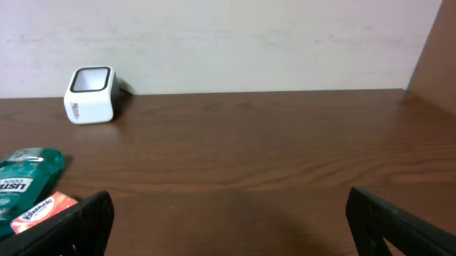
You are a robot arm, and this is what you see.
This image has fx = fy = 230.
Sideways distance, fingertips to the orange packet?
left: 7.7 inches
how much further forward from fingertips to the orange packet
about 5.2 inches
